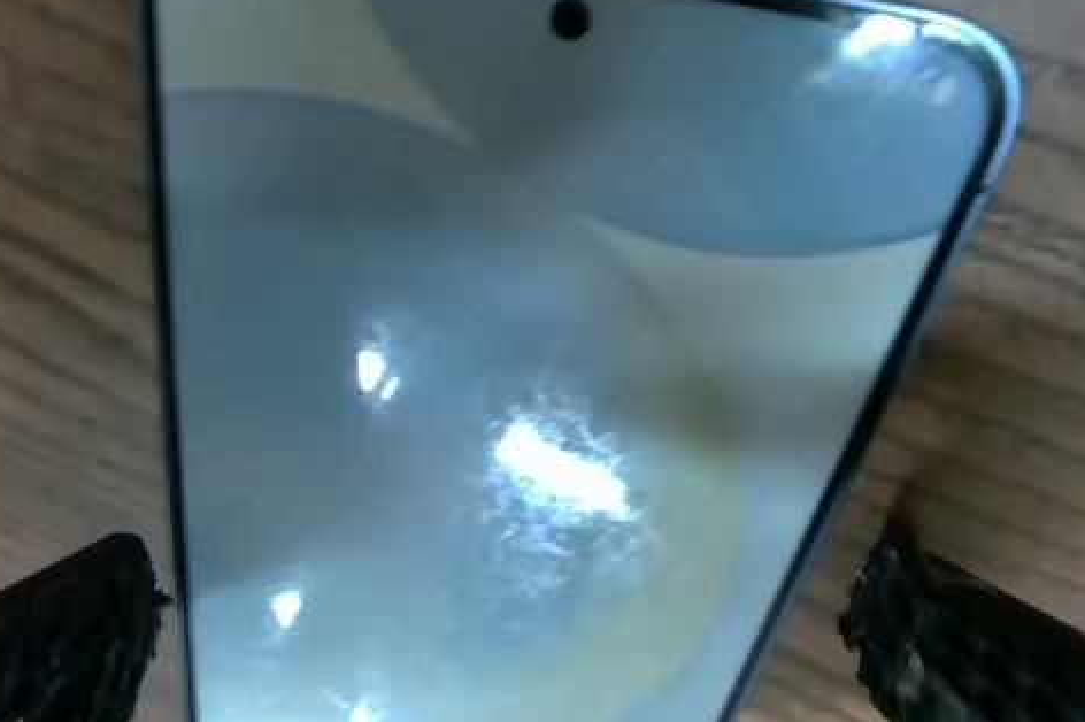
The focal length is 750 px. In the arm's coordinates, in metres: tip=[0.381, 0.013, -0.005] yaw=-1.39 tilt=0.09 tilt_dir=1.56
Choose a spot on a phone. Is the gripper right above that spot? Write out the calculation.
Phone: at (568, 182)
Spot straight below the gripper: (514, 571)
Error right in the image ~ 0.005 m
Error up in the image ~ 0.052 m
Image right, in the arm's axes = (cos(yaw), sin(yaw)) = (cos(-1.39), sin(-1.39)) = (0.180, -0.984)
Image up, in the arm's axes = (-sin(yaw), cos(yaw)) = (0.984, 0.180)
Move = error right * image right + error up * image up = 0.005 * (0.180, -0.984) + 0.052 * (0.984, 0.180) = (0.052, 0.004) m
New position = tip + move = (0.381, 0.013) + (0.052, 0.004) = (0.433, 0.017) m
Distance to move = sqrt(0.052**2 + 0.004**2) = 0.052 m
Lined up (within 0.02 m)? 0.052 >= 0.02, so no
